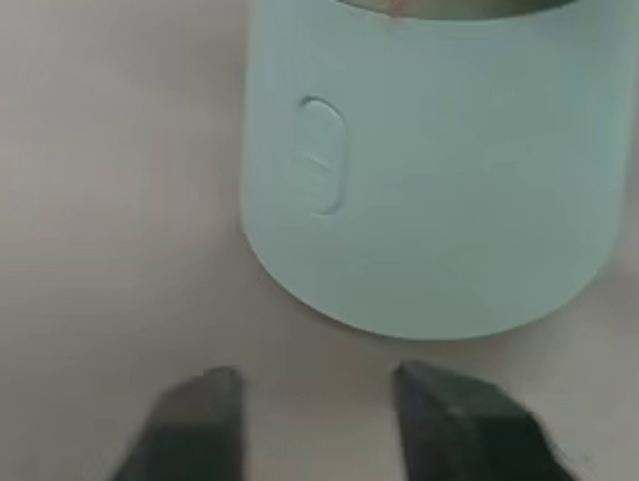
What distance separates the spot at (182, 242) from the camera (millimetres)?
roughly 197 mm
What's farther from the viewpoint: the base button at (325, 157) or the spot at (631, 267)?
the spot at (631, 267)
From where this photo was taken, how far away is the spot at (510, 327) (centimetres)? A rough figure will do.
roughly 18 cm
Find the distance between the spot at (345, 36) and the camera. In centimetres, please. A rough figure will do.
roughly 15 cm
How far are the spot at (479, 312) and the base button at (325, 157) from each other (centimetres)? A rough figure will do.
roughly 4 cm
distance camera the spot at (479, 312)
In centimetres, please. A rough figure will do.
roughly 17 cm
